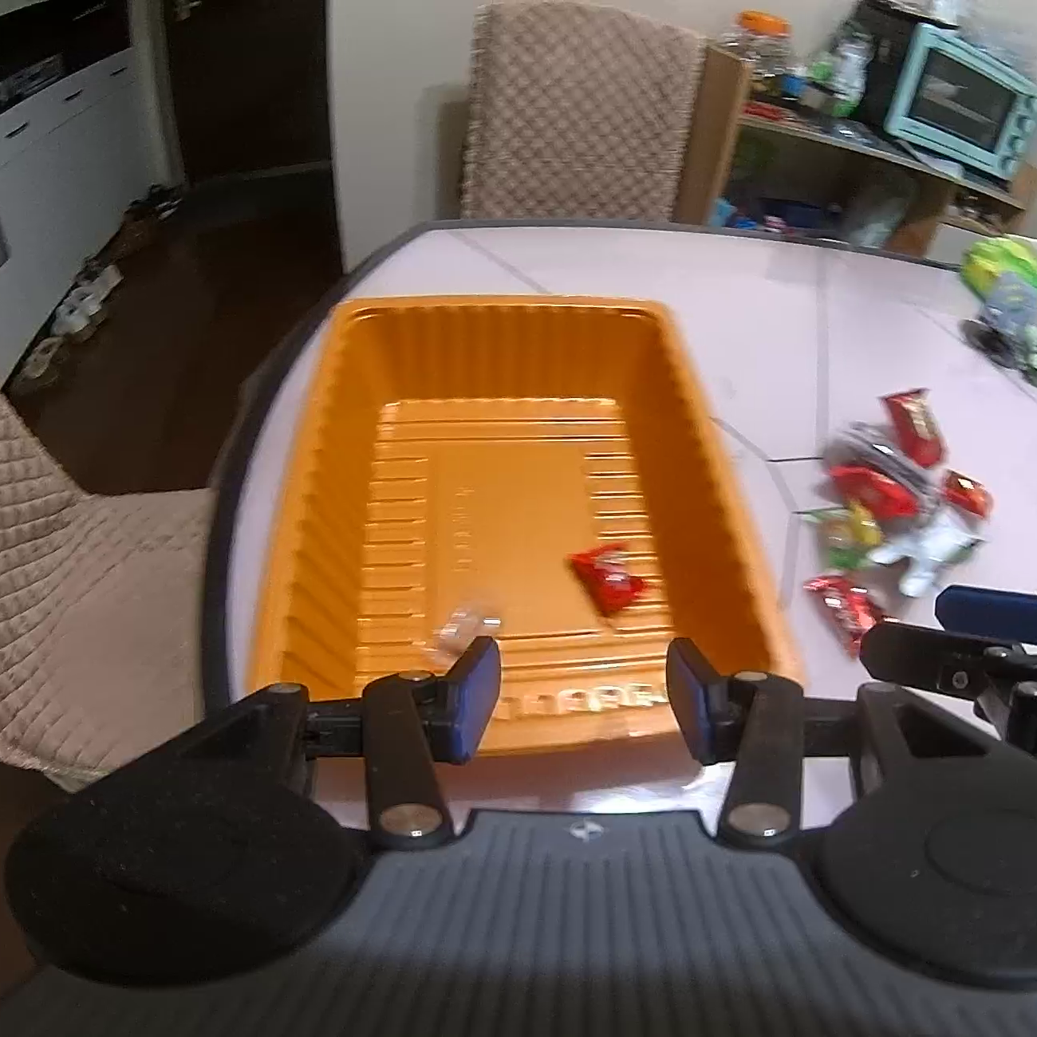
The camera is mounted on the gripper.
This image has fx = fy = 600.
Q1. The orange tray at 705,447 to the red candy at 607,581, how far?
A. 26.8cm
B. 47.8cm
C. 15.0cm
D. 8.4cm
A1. D

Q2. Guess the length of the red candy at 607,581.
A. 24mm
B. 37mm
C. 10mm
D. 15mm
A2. B

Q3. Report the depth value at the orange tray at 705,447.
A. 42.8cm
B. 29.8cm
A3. B

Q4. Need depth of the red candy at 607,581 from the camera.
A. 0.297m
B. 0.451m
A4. A

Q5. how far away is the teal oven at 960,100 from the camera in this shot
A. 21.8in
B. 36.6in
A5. B

